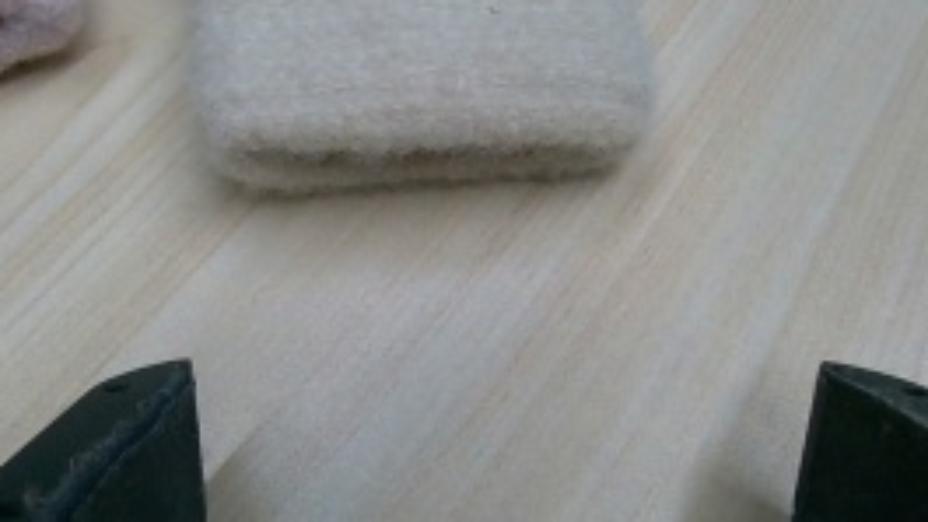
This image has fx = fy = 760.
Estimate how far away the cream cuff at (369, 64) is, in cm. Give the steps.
Real size ≈ 7.2 cm
Edge pixels: (194, 64), (649, 64)
Apparent size = 649 - 194 = 455 px
Distance from the camera = focal length * real size / apparent size = 760 * 7.2 / 455 = 12.0 cm
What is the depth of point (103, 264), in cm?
12.3
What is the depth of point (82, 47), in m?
0.146
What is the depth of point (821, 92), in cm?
14.2
